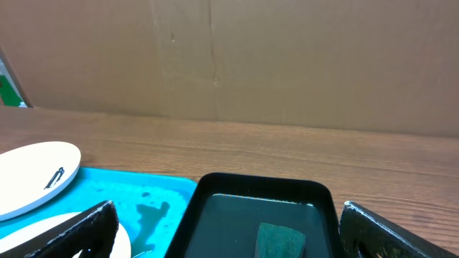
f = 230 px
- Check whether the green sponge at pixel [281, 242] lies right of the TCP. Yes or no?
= yes
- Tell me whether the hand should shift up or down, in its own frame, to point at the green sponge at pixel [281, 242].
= down
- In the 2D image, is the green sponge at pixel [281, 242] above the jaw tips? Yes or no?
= no
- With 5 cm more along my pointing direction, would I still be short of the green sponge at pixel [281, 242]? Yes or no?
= yes
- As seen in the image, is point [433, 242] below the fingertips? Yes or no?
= yes
